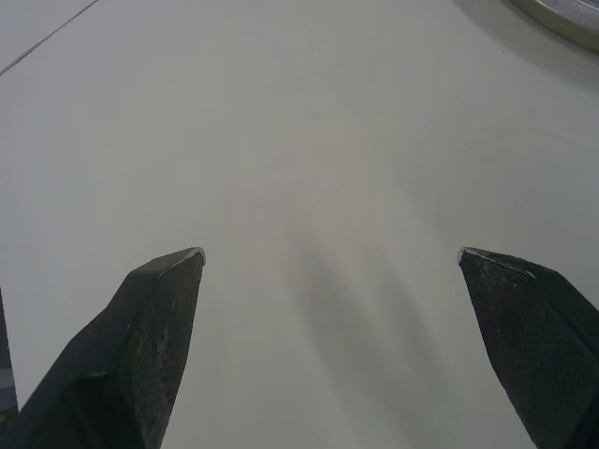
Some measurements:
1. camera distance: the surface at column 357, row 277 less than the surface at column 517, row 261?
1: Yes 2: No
2
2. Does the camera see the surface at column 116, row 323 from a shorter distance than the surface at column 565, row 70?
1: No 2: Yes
2
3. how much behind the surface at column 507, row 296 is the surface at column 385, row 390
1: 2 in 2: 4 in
1
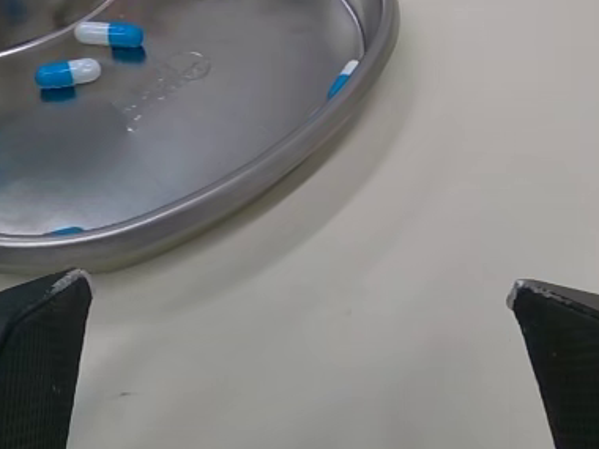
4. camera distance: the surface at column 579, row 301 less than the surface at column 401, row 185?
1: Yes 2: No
1
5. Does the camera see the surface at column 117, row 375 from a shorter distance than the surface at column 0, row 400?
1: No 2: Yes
1
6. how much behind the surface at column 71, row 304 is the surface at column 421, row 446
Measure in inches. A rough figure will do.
2 in
